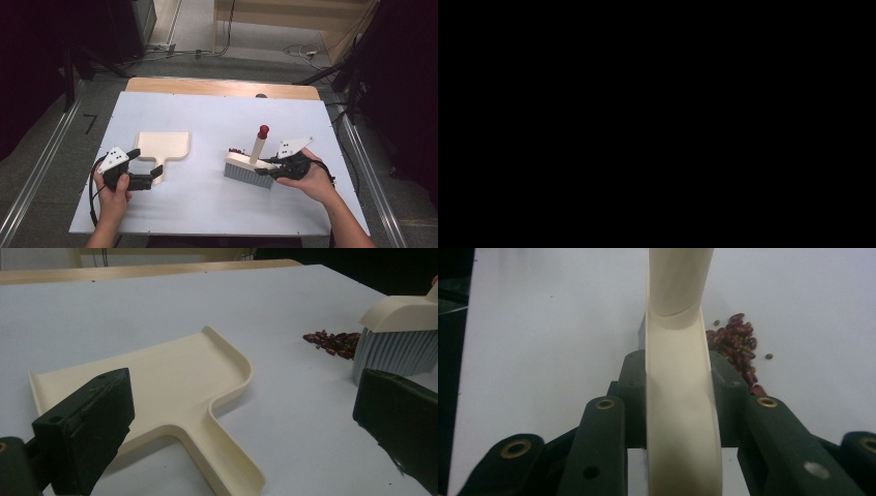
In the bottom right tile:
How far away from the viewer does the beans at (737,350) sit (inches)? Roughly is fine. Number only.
7
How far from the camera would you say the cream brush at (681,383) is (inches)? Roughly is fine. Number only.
3
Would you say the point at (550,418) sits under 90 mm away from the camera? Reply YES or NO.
NO
